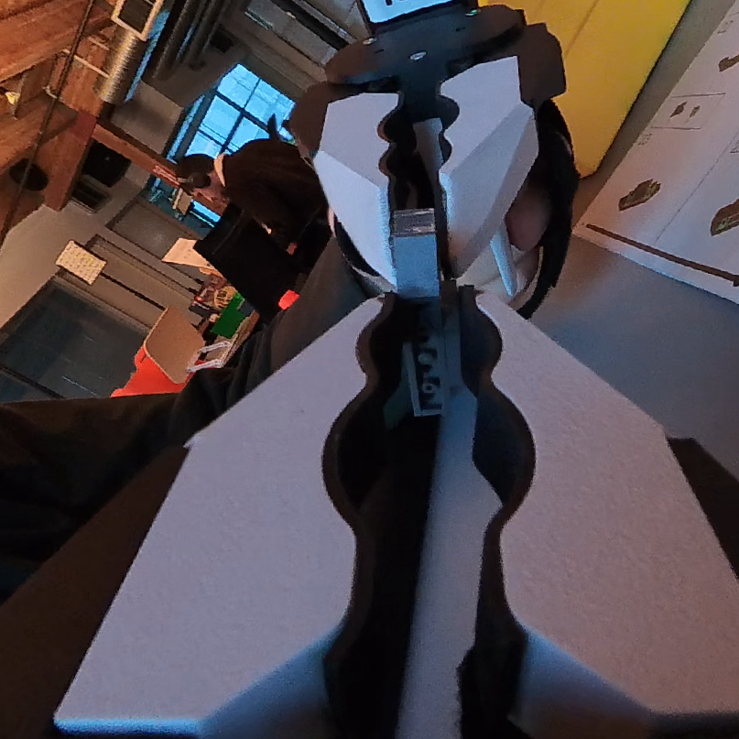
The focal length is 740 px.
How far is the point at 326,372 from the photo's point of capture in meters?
0.11

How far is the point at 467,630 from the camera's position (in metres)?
0.27

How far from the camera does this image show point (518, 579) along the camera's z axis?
7.6 cm

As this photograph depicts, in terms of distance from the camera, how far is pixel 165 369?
3107 millimetres

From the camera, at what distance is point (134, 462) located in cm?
47.5

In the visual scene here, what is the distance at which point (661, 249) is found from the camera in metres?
0.29

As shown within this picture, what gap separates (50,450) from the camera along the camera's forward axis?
469mm

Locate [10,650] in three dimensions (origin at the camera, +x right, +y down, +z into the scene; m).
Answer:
(-0.034, 0.027, 0.074)

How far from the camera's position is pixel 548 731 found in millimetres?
70

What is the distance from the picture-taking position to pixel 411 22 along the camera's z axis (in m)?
0.28
